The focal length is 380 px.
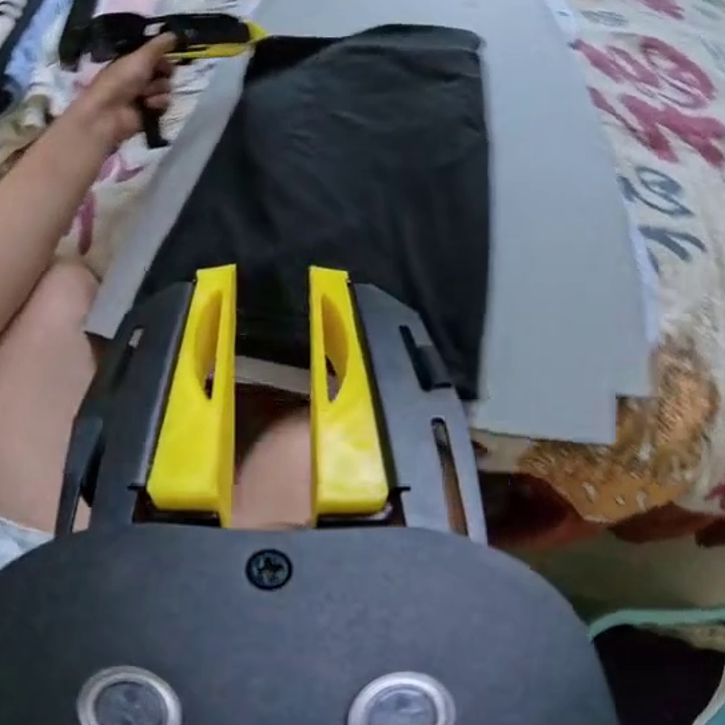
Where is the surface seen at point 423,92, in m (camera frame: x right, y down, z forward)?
(0.097, -0.333, 0.407)

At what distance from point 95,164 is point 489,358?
19.85 inches

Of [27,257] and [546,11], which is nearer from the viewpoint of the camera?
[27,257]

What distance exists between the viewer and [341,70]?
44.0 cm

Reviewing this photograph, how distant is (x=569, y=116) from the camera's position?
40.2cm

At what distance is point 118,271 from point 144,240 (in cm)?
5.5

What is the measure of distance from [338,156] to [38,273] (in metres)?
0.404

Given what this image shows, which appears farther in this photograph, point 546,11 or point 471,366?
point 546,11

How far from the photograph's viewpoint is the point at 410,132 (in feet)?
1.292

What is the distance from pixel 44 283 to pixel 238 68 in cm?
49.0

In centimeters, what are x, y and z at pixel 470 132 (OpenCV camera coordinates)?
(13.6, -24.9, 37.7)

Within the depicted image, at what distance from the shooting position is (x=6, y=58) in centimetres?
25.5

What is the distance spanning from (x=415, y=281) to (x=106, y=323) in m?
0.360

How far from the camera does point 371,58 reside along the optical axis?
1.432 feet

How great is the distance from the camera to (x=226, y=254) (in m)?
0.379

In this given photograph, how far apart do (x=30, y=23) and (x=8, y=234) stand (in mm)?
426

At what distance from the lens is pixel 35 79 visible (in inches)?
12.91

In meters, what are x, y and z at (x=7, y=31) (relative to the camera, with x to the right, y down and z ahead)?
(-0.503, -0.475, 0.233)

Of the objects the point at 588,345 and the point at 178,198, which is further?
the point at 178,198

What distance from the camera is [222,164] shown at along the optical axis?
425 millimetres

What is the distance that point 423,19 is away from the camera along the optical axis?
0.490 meters
